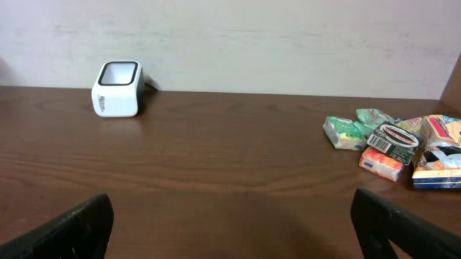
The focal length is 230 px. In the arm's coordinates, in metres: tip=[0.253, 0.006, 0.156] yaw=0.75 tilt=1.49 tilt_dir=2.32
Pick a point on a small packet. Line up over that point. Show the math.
Small packet: pixel (344, 135)
Spot straight below the gripper: below the picture
Gap right in the picture ≈ 0.201 m
Gap up in the picture ≈ 0.285 m
Picture right, in the arm's axes = (cos(yaw), sin(yaw)) = (cos(0.75), sin(0.75)) = (0.732, 0.682)
Picture up, in the arm's axes = (-sin(yaw), cos(yaw)) = (-0.682, 0.732)
Move = gap right · picture right + gap up · picture up = 0.201 · (0.732, 0.682) + 0.285 · (-0.682, 0.732) = (-0.047, 0.346) m
Goal = tip + move = (0.253, 0.006) + (-0.047, 0.346) = (0.206, 0.352) m
Distance to move = √((-0.047)² + 0.346²) = 0.349 m
Lined up to begin with (within 0.02 m)? 0.349 ≥ 0.02, so no
